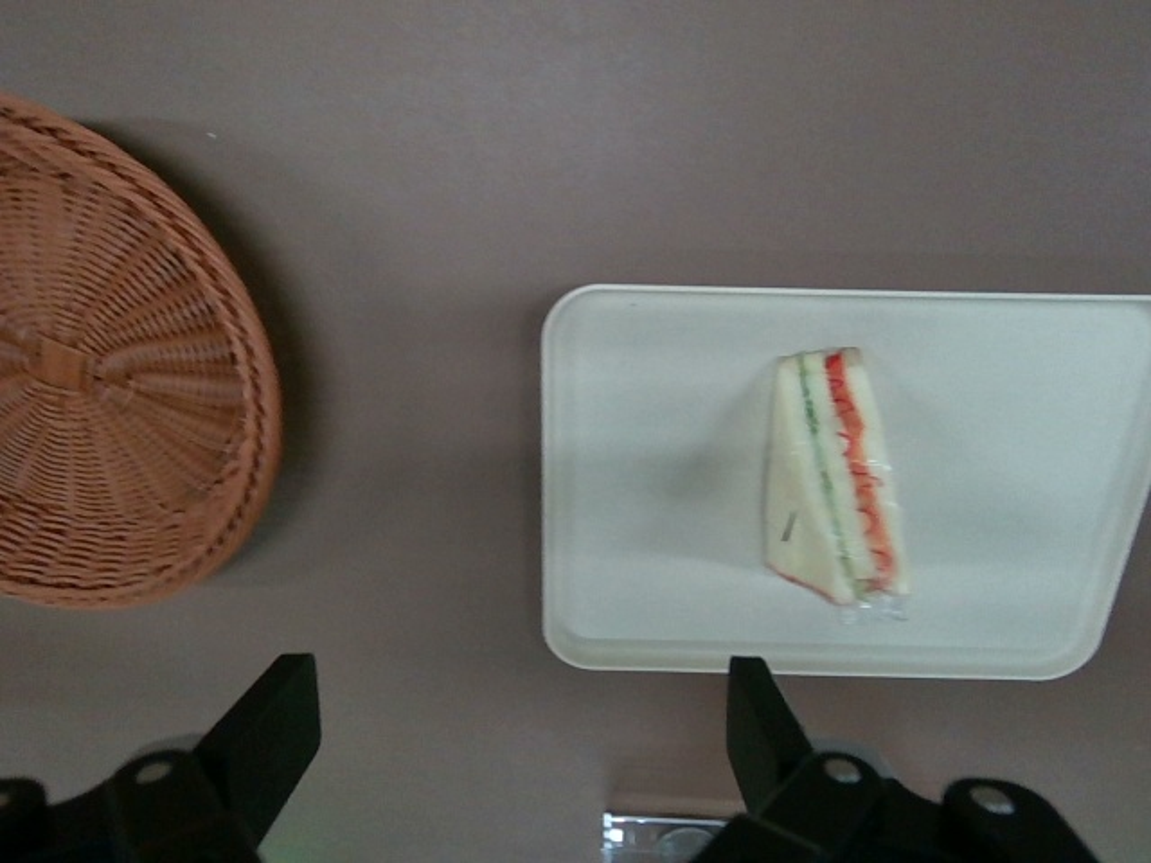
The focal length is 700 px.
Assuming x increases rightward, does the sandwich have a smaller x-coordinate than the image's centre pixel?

No

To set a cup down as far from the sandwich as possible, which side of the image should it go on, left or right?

Left

